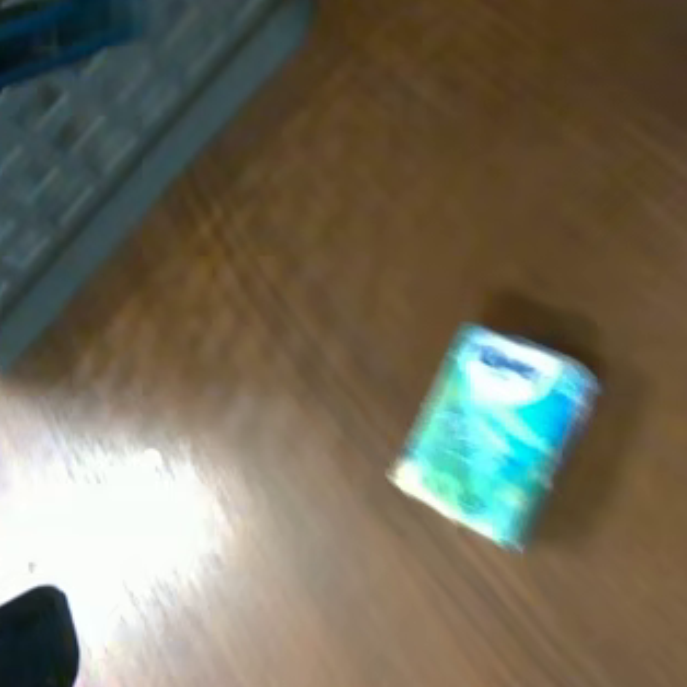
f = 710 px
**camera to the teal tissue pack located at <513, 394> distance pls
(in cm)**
27.9cm

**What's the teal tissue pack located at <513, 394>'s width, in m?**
0.058m

